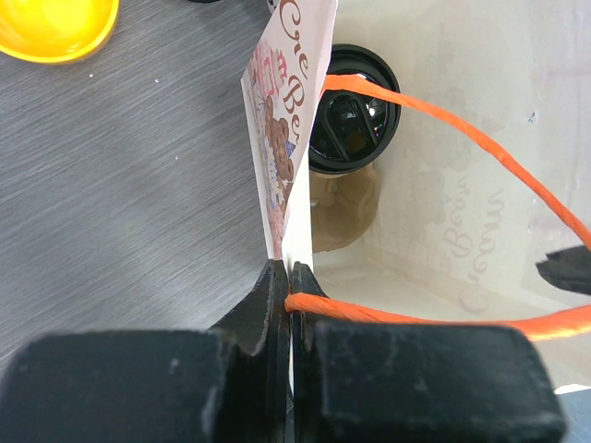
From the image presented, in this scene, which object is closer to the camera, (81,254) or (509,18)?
(509,18)

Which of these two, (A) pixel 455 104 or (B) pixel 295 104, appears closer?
(B) pixel 295 104

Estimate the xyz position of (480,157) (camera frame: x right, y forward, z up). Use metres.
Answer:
(0.125, 0.245, 0.045)

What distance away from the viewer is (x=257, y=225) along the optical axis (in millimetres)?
382

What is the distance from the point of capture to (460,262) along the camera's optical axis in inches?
10.35

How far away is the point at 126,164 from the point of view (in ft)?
1.121

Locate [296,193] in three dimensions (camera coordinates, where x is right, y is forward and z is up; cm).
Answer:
(0.0, 12.9, 1.1)

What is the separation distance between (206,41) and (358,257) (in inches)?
10.39

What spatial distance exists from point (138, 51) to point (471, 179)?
12.08 inches

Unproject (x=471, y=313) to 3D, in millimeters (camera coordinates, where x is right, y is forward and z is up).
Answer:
(118, 243, -61)

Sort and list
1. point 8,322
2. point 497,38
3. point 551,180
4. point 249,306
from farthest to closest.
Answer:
point 8,322 → point 497,38 → point 551,180 → point 249,306

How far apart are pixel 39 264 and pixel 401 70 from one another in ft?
1.192

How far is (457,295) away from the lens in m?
0.262

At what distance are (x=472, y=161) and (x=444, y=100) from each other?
0.160 ft

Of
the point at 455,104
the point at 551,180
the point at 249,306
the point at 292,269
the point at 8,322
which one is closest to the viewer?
the point at 249,306

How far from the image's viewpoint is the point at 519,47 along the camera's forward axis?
0.665ft

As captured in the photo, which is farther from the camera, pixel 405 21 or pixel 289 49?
pixel 405 21

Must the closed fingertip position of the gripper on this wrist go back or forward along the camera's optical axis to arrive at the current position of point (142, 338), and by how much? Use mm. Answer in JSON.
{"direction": "back", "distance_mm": 115}

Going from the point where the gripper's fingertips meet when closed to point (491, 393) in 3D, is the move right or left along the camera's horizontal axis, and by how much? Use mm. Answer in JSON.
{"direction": "right", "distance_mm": 20}

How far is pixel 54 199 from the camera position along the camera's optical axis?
0.331 metres

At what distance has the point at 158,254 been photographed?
0.361 m

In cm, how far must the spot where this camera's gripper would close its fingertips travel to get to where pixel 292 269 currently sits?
2.0

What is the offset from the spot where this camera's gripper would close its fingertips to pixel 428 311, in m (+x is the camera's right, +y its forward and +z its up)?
(0.100, 0.117, -0.047)

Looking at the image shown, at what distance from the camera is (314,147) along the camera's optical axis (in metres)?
0.257

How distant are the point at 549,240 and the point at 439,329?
0.664 ft

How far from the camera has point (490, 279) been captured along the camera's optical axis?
234 millimetres

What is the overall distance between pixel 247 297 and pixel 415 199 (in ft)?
0.791
